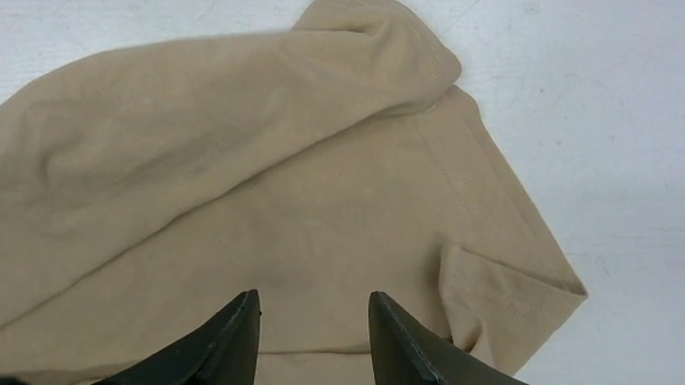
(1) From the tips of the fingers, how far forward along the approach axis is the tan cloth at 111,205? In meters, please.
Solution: Approx. 0.087 m.
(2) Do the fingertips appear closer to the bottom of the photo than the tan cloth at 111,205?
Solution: Yes.
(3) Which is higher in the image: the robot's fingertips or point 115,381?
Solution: The robot's fingertips.
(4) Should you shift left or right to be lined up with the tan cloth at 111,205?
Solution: Left.
